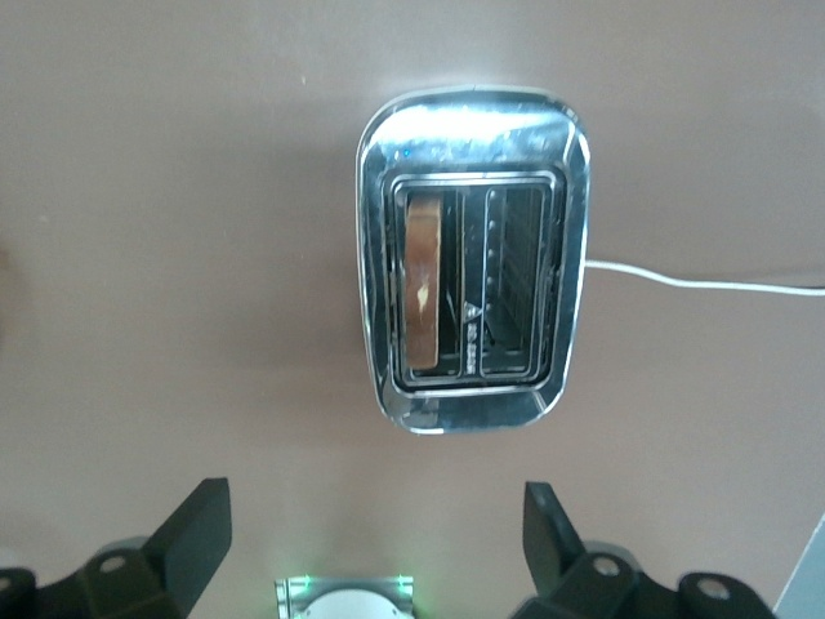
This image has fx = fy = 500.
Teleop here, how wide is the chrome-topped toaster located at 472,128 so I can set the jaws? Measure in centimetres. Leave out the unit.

15.6

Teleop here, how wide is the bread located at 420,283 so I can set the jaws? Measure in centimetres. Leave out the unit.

2.3

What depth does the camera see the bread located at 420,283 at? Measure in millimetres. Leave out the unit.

339

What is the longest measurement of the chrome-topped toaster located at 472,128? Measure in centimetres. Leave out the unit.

24.6

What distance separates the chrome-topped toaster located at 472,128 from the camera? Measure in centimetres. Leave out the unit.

30.2

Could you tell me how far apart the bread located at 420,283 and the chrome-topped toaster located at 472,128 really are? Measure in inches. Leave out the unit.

4.1

